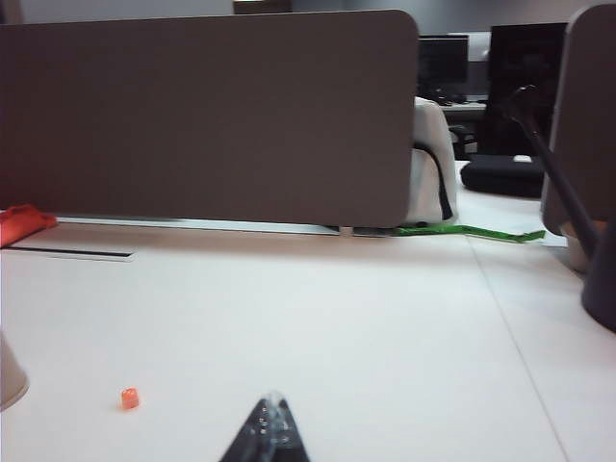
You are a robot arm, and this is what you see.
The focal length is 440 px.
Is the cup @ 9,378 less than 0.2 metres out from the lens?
Nope.
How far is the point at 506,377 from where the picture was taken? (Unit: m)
~0.397 metres.
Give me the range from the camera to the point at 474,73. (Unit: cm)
~348.9 centimetres.
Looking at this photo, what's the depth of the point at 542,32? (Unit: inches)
~93.7 inches.
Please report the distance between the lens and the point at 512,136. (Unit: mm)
~2658 millimetres.
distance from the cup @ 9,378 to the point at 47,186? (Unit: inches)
~20.2 inches.
